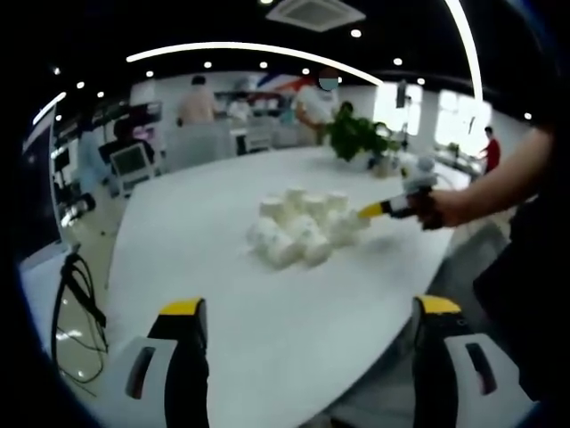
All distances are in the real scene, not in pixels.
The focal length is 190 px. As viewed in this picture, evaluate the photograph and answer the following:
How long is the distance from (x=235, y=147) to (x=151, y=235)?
2606 mm

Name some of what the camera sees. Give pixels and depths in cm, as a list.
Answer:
- white table (196, 231): 43.2 cm
- potted plant (356, 134): 76.6 cm

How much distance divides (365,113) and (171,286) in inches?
249.95

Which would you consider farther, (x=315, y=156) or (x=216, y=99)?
(x=216, y=99)

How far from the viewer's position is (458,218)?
289mm

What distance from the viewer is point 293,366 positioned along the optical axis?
0.190 metres

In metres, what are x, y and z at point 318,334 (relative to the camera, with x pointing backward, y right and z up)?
(-0.234, 0.020, -0.164)

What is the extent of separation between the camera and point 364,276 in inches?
13.12

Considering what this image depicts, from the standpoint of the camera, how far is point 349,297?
0.294 meters

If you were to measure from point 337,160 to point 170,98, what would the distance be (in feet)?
15.416

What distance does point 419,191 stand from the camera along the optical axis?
33.2 cm

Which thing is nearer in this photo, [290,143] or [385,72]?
[290,143]

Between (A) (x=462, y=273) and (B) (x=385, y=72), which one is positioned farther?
(B) (x=385, y=72)

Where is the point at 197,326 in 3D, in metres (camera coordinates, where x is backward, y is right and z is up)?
(-0.074, -0.055, -0.055)

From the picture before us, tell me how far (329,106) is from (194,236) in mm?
1564

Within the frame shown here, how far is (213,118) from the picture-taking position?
199.4cm

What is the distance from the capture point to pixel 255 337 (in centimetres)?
22.4

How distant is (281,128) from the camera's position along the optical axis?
2.866 m
